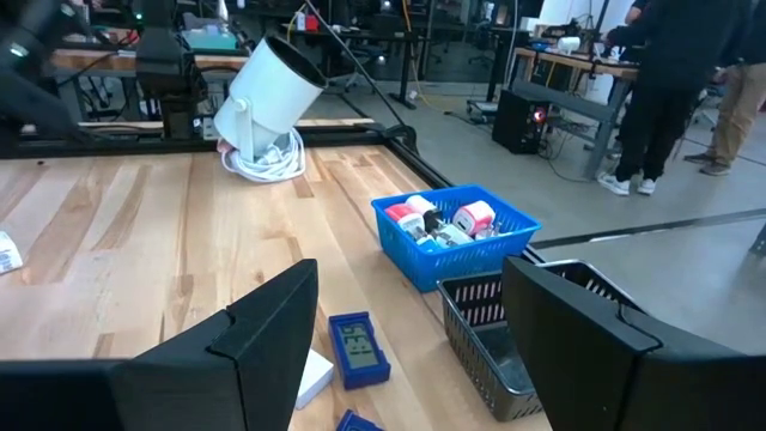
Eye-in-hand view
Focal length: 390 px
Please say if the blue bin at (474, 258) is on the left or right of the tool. Right.
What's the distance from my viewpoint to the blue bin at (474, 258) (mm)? 382 mm.
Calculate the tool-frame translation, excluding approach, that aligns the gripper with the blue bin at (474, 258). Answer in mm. Right 80 mm, down 117 mm.
